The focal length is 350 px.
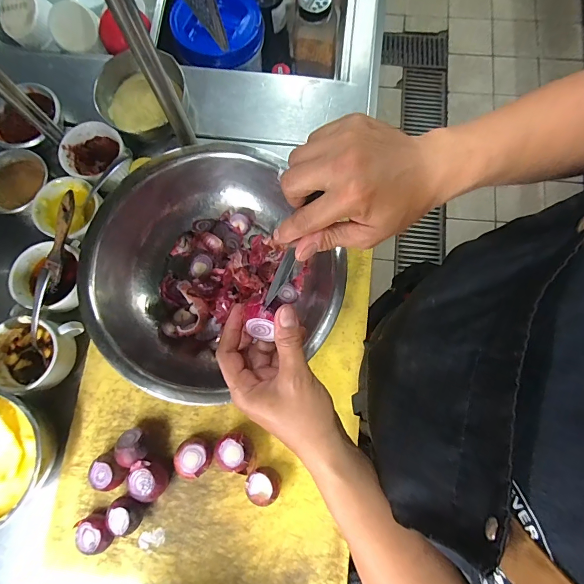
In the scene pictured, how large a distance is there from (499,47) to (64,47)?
194.6cm

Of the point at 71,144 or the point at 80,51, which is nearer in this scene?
the point at 71,144

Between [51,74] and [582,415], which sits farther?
[51,74]

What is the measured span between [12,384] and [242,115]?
53.8 cm

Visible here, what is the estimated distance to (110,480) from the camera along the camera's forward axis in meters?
0.442

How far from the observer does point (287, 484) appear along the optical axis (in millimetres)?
461

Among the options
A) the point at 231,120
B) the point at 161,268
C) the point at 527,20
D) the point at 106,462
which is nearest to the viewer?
the point at 106,462

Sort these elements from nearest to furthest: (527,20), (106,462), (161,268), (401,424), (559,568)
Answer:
(559,568) → (401,424) → (106,462) → (161,268) → (527,20)

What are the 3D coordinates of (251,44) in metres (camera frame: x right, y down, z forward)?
(-0.073, -0.444, 0.628)

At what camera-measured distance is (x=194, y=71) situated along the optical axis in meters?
0.602

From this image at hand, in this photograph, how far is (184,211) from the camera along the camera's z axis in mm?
526

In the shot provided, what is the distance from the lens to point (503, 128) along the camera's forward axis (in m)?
0.280

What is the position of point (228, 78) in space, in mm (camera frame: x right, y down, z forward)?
(-111, -374, 611)

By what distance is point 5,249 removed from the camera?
65.8 cm

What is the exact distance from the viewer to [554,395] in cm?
18.1

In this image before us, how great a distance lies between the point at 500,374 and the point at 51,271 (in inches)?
22.29

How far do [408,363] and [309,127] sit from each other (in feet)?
1.501

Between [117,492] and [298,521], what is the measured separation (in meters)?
0.246

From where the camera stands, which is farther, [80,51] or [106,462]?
[80,51]

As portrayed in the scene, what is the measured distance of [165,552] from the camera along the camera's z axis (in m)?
0.453

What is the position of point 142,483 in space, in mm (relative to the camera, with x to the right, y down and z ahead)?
(-189, 242, 440)

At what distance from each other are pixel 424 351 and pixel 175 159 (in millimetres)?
397

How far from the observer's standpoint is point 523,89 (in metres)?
1.657
